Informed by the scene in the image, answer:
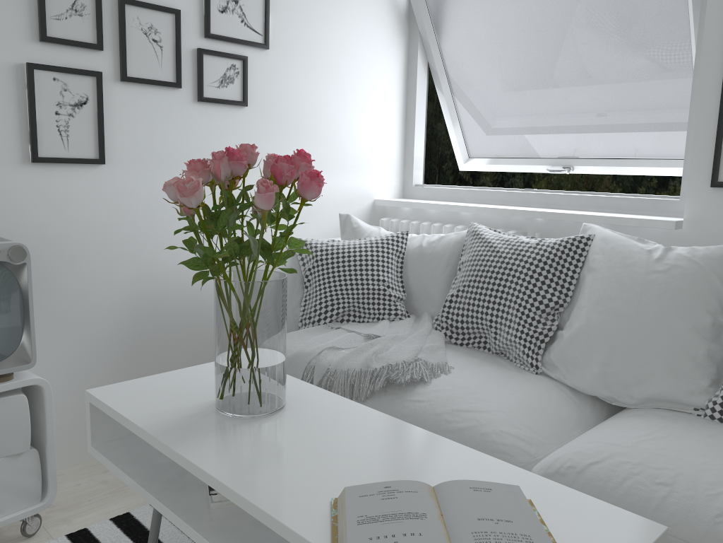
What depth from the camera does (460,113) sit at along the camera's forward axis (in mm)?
3268

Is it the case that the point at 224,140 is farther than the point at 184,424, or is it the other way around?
the point at 224,140

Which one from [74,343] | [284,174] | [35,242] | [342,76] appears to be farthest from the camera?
[342,76]

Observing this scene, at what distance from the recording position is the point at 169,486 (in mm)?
1353

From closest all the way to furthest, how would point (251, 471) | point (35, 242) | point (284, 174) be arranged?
point (251, 471)
point (284, 174)
point (35, 242)

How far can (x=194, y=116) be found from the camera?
238 centimetres

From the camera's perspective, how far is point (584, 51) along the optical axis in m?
2.64

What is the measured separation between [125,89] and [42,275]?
0.69 meters

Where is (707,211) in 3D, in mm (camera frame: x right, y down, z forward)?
(1170, -202, 2120)

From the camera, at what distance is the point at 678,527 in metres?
1.25

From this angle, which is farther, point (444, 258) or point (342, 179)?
point (342, 179)

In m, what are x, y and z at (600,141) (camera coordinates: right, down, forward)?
(1.09, -0.59, 2.84)

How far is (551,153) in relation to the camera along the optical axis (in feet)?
10.0

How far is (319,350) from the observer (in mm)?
2032

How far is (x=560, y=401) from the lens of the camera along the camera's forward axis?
5.85 ft

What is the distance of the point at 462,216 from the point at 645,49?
985mm

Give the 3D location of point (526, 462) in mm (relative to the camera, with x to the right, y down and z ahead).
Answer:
(403, 467, 1532)

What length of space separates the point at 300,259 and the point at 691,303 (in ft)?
4.50

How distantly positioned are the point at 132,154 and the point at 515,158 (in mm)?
1885

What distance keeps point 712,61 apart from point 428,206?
1.24 metres

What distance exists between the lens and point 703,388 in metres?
1.63

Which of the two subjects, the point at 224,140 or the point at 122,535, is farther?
the point at 224,140

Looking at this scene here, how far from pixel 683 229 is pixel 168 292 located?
1.89 m
